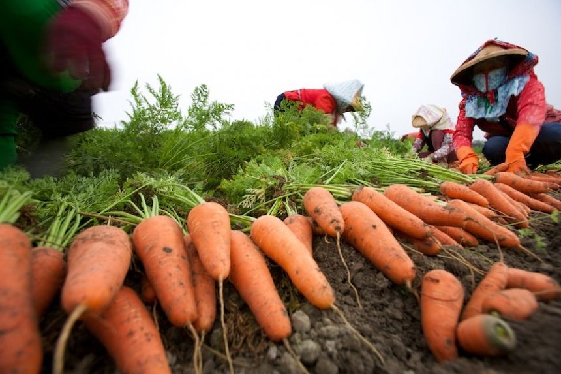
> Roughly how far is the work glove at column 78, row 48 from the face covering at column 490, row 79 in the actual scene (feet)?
5.7 ft
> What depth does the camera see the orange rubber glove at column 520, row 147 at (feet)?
4.4 ft
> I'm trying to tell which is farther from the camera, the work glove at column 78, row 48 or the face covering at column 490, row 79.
the face covering
